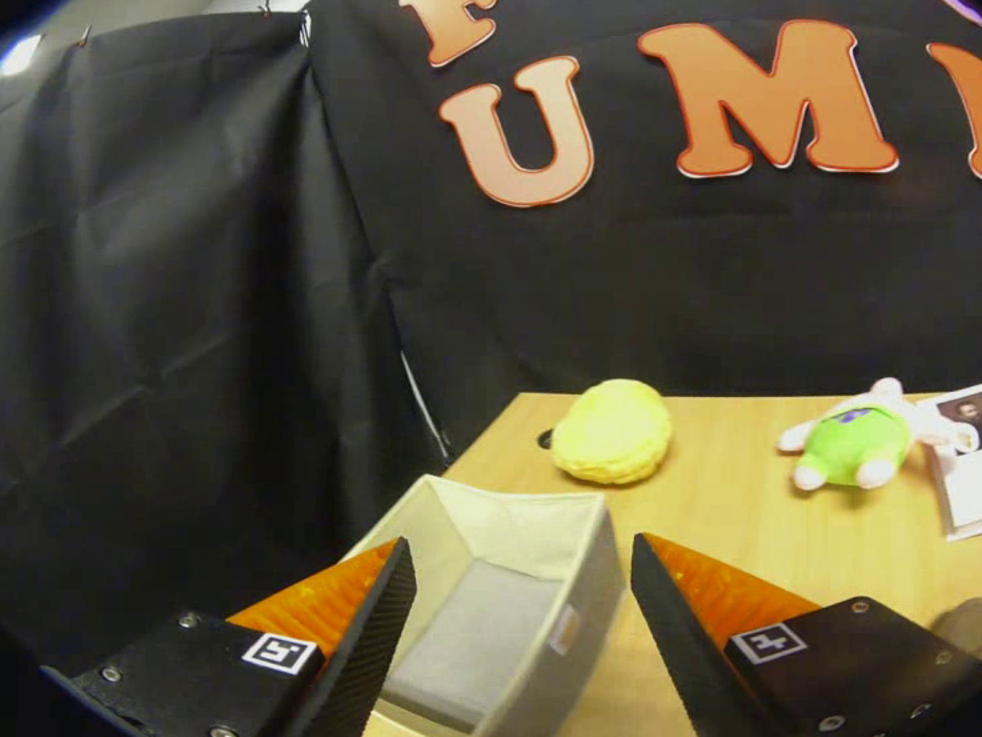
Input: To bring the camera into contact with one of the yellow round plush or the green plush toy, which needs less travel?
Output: the green plush toy
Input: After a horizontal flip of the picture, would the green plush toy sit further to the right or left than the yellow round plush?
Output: left
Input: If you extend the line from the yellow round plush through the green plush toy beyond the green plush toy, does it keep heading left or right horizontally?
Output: right
